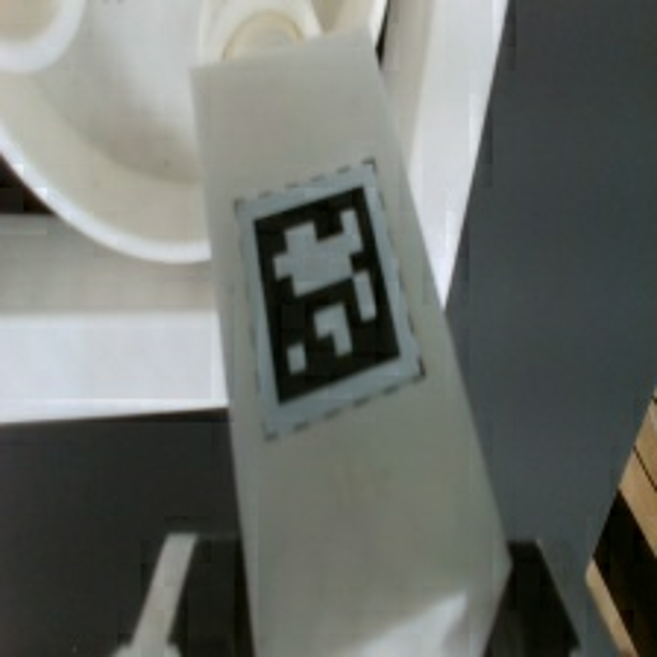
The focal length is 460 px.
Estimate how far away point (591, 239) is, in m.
0.197
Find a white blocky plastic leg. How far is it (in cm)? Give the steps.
Position in the image: (371, 520)
Edge pixels: (226, 366), (450, 340)
Apparent size = sqrt((450 - 226)**2 + (366 - 340)**2) = 226 px
True size ~ 3.6 cm
Depth = focal length * true size / apparent size = 460 * 3.6 / 226 = 7.3 cm
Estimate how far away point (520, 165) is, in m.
0.176
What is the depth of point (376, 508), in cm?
6.8
